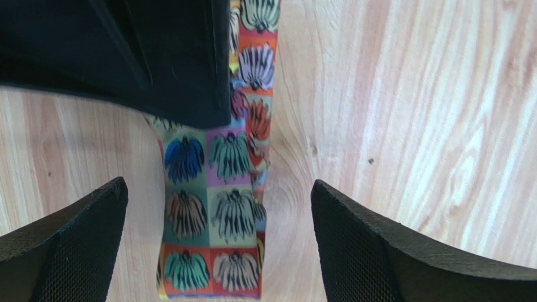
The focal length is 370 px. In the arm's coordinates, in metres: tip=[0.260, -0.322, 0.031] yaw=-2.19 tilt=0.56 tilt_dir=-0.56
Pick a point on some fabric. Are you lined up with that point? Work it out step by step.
Fabric: at (213, 159)
Spot straight below the gripper: (218, 188)
Gap right in the image ≈ -0.002 m
Gap up in the image ≈ 0.012 m
Image right, in the arm's axes = (cos(yaw), sin(yaw)) = (cos(-2.19), sin(-2.19)) = (-0.580, -0.814)
Image up, in the arm's axes = (-sin(yaw), cos(yaw)) = (0.814, -0.580)
Move = gap right × image right + gap up × image up = -0.002 × (-0.580, -0.814) + 0.012 × (0.814, -0.580) = (0.011, -0.005) m
New position = tip + move = (0.260, -0.322) + (0.011, -0.005) = (0.271, -0.327) m
Distance to move = √(0.011² + (-0.005)²) = 0.012 m
Lined up (within 0.02 m)? 0.012 < 0.02, so yes
